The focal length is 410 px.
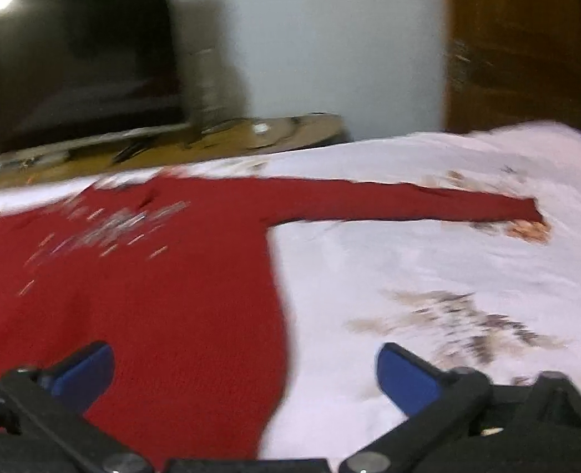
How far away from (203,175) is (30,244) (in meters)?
0.294

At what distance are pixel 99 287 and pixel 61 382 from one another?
0.340 meters

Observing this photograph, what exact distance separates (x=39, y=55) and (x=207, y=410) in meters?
1.146

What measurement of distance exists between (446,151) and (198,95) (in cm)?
81.6

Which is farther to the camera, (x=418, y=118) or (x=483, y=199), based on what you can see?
(x=418, y=118)

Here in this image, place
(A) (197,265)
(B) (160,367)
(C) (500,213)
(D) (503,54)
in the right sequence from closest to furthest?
(B) (160,367), (A) (197,265), (C) (500,213), (D) (503,54)

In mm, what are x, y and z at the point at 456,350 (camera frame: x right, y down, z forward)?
(138, 92, 309)

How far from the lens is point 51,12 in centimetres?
88.5

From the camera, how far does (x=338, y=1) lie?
1312mm

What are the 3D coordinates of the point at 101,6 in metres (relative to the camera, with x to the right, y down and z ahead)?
(-0.506, -0.646, 0.918)

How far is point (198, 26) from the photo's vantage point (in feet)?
4.121

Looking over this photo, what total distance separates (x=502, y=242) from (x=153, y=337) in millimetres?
407

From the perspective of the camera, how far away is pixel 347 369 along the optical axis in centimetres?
29.5

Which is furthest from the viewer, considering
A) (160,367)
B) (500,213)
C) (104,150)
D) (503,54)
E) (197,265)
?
(503,54)

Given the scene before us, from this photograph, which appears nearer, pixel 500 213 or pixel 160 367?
pixel 160 367

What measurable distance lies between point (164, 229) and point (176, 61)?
0.743 metres

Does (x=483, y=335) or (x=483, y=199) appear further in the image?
(x=483, y=199)

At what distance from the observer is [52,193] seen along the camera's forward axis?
65.2 centimetres

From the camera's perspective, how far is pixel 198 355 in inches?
12.02

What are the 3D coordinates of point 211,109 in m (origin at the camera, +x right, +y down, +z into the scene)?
(-0.252, -0.415, 1.271)

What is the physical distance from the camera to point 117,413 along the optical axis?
252mm

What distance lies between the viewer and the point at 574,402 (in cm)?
7.0

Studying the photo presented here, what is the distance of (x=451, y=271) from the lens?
1.343 feet
